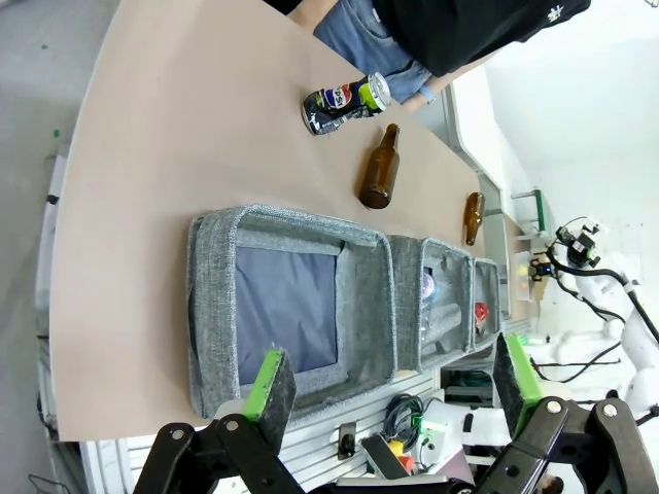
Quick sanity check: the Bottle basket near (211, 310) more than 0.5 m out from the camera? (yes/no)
No.
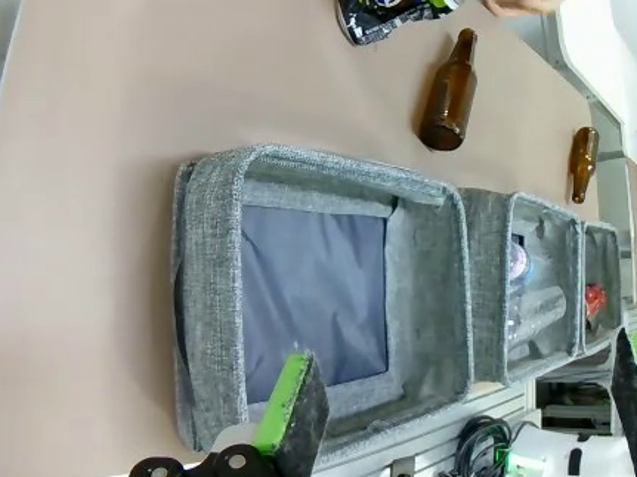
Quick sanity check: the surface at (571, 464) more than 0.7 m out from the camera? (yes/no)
Yes.
